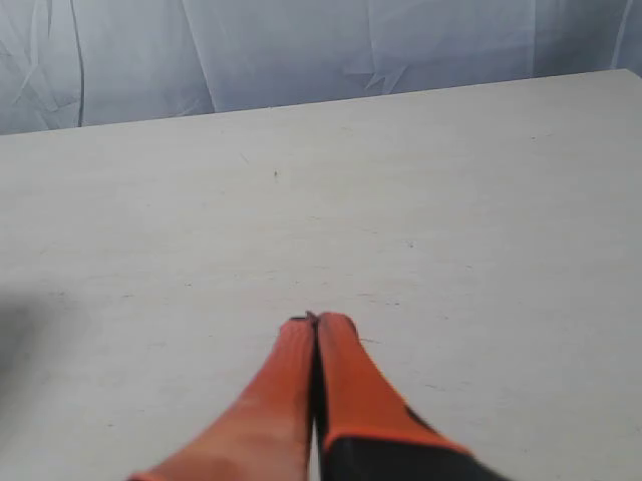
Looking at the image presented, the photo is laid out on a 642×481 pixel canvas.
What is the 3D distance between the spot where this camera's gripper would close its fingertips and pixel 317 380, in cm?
2.2

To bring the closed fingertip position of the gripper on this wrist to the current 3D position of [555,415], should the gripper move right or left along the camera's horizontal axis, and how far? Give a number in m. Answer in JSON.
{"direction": "right", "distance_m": 0.132}

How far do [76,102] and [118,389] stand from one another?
1.847 feet

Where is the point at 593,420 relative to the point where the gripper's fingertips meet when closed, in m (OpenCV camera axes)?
(0.150, 0.079, 0.152)

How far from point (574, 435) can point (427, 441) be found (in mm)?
249

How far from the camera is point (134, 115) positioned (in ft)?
2.50

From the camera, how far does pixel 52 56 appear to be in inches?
27.95

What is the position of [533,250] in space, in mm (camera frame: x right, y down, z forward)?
(166, 25, 386)

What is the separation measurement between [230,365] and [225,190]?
0.726 feet

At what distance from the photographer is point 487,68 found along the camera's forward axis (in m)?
0.71

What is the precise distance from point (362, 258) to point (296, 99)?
0.41 m

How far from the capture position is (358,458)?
0.208 ft

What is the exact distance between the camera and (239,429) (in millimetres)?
71

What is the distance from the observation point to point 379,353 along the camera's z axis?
324 millimetres

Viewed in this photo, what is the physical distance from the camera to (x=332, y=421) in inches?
2.99

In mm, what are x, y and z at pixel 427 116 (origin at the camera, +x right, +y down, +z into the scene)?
(129, -121, 590)

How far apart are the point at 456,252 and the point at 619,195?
0.16 metres

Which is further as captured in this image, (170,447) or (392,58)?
(392,58)

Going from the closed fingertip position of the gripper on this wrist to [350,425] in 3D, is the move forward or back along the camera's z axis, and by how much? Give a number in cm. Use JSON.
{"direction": "back", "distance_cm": 4.8}

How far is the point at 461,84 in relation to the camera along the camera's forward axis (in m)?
0.73

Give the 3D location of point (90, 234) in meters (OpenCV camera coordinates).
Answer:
(-0.218, 0.016, 0.475)

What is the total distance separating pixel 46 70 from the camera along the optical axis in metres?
0.72

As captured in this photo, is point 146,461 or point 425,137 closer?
point 146,461

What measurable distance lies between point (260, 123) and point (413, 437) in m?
0.59

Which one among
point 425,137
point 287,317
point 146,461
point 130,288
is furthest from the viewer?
point 425,137

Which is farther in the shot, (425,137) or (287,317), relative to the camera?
(425,137)

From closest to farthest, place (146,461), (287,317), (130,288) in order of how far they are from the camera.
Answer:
1. (146,461)
2. (287,317)
3. (130,288)
